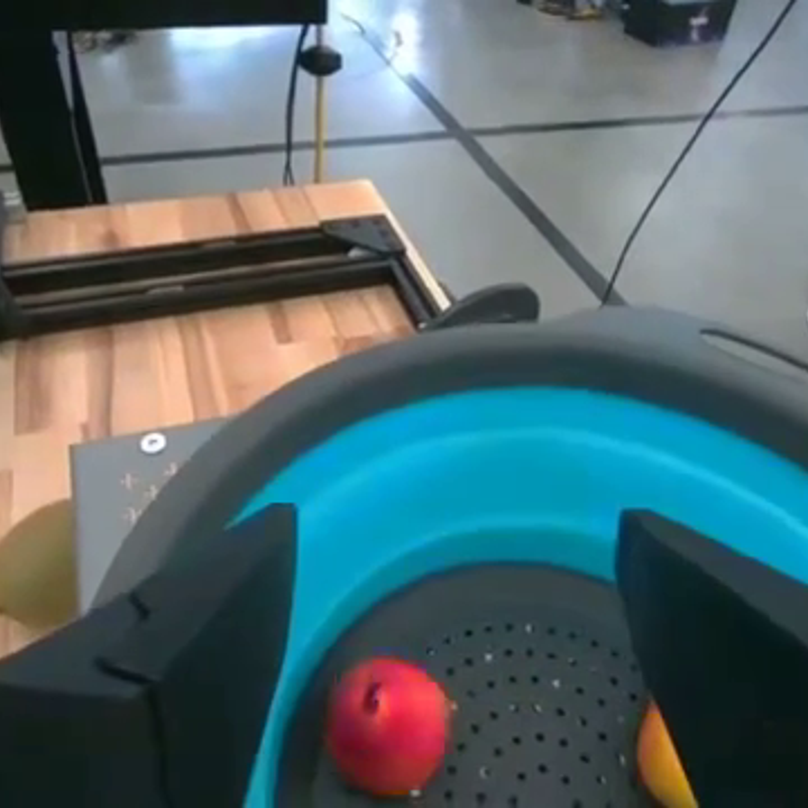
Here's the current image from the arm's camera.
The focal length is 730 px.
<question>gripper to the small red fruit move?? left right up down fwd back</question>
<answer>left: 1 cm, then down: 8 cm, then forward: 4 cm</answer>
